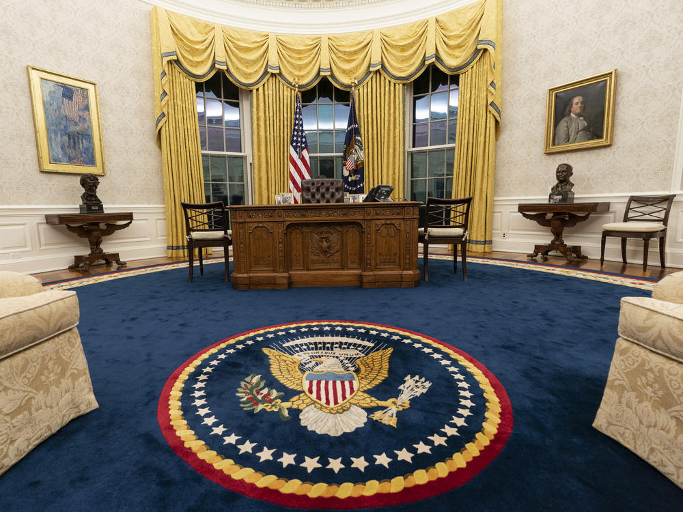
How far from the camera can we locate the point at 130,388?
151 centimetres

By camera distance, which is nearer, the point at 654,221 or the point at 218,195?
the point at 654,221

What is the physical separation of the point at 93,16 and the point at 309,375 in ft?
19.0

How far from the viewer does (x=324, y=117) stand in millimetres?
6203

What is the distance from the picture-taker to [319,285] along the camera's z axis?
11.1ft

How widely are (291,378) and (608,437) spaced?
48.6 inches

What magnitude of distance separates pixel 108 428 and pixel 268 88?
222 inches

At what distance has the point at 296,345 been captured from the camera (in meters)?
1.95

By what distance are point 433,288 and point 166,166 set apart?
175 inches

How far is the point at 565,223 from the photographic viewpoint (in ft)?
15.0

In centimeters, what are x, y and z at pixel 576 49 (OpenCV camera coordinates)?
(318, -280, 452)

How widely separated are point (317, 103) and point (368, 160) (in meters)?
1.48

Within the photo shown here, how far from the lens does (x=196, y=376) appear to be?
5.27 feet

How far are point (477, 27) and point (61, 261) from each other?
22.3ft

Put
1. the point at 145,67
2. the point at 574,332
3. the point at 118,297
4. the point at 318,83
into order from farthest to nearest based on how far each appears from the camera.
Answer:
the point at 318,83 → the point at 145,67 → the point at 118,297 → the point at 574,332

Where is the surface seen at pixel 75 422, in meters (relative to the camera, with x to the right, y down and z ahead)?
(-1.01, 0.63, 1.27)

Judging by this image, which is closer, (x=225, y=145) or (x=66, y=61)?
(x=66, y=61)

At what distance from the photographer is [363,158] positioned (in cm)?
550

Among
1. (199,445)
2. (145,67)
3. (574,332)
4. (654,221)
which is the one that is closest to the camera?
(199,445)

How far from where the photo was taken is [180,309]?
8.70 ft

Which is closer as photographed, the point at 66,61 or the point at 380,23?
the point at 66,61

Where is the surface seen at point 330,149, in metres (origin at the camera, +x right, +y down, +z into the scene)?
(-0.20, -2.00, 6.24)

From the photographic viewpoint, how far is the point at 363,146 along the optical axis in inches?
227
